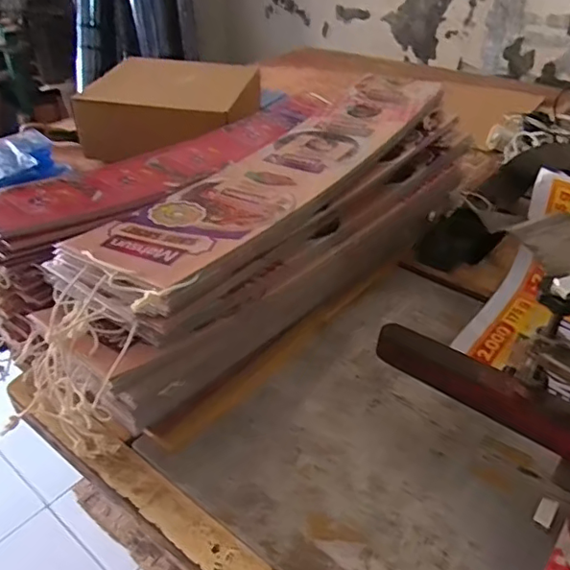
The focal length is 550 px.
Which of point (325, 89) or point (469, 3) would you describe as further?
point (469, 3)

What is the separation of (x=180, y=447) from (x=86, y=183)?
0.335m

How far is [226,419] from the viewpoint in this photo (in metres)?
0.511

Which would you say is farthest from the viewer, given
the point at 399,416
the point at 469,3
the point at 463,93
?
the point at 469,3

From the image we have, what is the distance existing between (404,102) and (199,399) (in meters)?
0.484

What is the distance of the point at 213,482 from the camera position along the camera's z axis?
1.523 feet

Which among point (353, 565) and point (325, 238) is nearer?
point (353, 565)

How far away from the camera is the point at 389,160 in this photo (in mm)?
687

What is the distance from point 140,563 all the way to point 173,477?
102.9cm

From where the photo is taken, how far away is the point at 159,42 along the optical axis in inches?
84.54

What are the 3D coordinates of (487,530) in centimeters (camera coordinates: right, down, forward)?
(16.0, 19.3, 43.2)

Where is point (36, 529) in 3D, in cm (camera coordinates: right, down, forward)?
(-64.0, 63.0, 141.8)

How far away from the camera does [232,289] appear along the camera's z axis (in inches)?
20.73

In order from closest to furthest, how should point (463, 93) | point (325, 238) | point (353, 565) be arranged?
point (353, 565)
point (325, 238)
point (463, 93)

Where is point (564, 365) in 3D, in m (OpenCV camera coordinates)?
(0.198, 0.057, 0.388)

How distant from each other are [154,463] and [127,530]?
1046mm

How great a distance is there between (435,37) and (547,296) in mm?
1705

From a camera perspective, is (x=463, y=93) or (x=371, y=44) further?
(x=371, y=44)

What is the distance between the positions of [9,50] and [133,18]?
59.1cm

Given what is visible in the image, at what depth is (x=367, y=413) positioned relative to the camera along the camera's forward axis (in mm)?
524

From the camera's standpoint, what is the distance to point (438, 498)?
0.454 meters

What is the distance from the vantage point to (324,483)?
0.467m

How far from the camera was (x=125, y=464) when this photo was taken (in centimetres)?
47.5
